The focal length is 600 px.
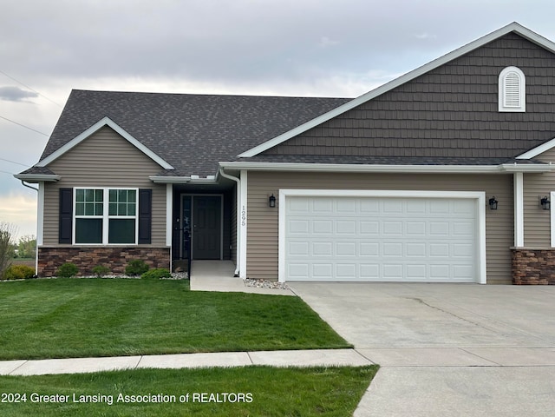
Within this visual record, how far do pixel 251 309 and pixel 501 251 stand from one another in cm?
768

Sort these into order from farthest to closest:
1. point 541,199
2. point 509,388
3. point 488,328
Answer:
point 541,199, point 488,328, point 509,388

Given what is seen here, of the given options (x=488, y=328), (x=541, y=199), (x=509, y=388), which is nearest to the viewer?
(x=509, y=388)

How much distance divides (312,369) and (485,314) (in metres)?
5.11

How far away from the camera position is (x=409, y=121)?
594 inches

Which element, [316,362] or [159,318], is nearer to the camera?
[316,362]

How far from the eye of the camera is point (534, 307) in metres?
11.2

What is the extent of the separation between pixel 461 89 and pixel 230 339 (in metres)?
10.2

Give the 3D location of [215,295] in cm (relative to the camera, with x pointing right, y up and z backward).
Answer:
(-120, -169, -1153)

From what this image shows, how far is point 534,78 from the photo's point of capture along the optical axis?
15.3 metres

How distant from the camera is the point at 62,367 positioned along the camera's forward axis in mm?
6672

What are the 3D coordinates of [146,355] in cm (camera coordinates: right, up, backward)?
(-159, -178, -723)

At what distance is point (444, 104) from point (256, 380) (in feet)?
36.7

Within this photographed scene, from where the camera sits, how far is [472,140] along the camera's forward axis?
15195 mm

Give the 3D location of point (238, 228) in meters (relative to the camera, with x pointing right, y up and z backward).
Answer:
(-0.94, -0.50, -14.53)

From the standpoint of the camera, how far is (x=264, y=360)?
6.91 meters

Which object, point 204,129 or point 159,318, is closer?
point 159,318

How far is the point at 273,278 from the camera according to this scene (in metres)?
14.3

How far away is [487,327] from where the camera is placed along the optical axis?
9.22m

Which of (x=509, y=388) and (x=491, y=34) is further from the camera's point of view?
(x=491, y=34)

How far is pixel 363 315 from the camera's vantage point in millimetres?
9969

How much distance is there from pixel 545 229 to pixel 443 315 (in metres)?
6.03

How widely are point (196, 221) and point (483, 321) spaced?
11975mm
